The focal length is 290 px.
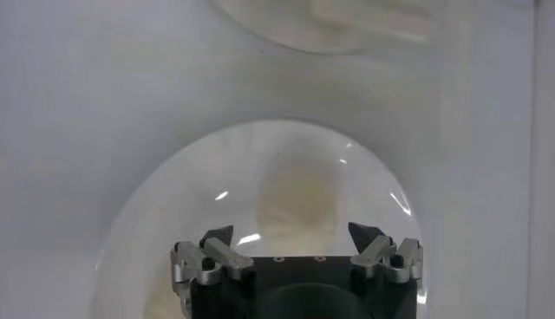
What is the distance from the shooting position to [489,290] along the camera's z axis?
0.35 meters

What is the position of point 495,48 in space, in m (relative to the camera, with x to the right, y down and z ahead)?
(0.279, -0.150, 0.365)

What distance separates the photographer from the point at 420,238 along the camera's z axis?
0.30m

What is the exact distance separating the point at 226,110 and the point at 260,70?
0.05m

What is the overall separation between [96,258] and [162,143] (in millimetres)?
110

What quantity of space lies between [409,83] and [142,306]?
1.152 ft

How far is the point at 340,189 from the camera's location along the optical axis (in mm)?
289

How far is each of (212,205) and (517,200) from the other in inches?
15.26

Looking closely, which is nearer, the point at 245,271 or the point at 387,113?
the point at 245,271

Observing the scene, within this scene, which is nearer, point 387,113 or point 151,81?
point 151,81

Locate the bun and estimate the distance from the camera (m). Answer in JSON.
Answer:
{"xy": [297, 198], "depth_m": 0.279}

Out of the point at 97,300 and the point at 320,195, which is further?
the point at 320,195

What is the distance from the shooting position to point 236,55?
0.27 meters

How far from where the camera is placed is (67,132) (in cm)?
23.2

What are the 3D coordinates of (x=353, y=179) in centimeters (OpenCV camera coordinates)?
(7.4, 1.5, 28.8)

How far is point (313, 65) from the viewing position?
0.29 metres

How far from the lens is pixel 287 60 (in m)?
0.29

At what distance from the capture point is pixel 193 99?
0.26m
